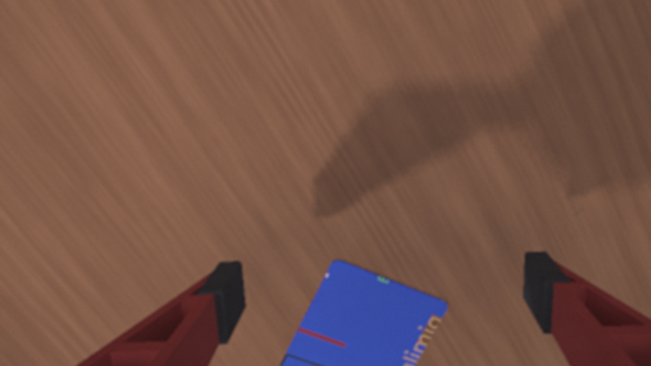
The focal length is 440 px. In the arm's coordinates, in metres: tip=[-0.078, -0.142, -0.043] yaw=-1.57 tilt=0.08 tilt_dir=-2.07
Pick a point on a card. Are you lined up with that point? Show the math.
Card: pixel (349, 357)
Spot straight below the gripper: (374, 221)
Gap right in the picture ≈ -0.013 m
Gap up in the picture ≈ -0.062 m
Picture right, in the arm's axes = (cos(yaw), sin(yaw)) = (cos(-1.57), sin(-1.57)) = (0.001, -1.000)
Picture up, in the arm's axes = (-sin(yaw), cos(yaw)) = (1.000, 0.001)
Move = gap right × picture right + gap up × picture up = -0.013 × (0.001, -1.000) + (-0.062) × (1.000, 0.001) = (-0.062, 0.013) m
New position = tip + move = (-0.078, -0.142) + (-0.062, 0.013) = (-0.140, -0.129) m
Distance to move = √((-0.062)² + 0.013²) = 0.063 m
Lined up (within 0.02 m)? 0.063 ≥ 0.02, so no
